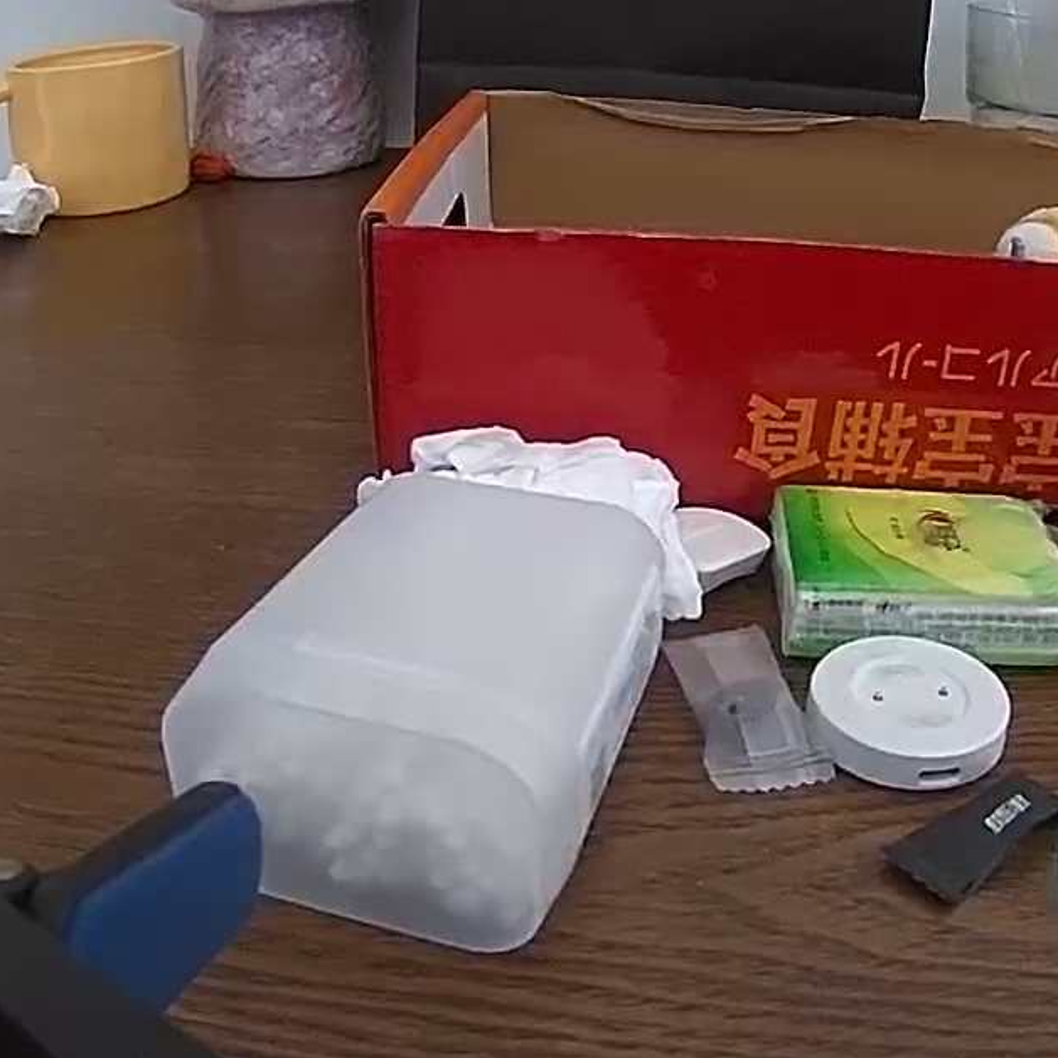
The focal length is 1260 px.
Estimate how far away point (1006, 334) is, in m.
0.287
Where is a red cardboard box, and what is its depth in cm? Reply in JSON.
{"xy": [767, 299], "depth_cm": 28.2}
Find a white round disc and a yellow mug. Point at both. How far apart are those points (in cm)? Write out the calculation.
White round disc: pixel (898, 710), depth ≈ 24.0 cm
Yellow mug: pixel (93, 117), depth ≈ 55.3 cm
Difference in the image plane ≈ 39.5 cm
Depth difference = 55.3 - 24.0 = 31.3 cm
Straight-line distance = √(difference in the image plane² + depth difference²) = √(39.5² + 31.3²) = 50.4 cm
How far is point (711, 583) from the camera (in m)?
0.282
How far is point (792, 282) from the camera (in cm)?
28.0
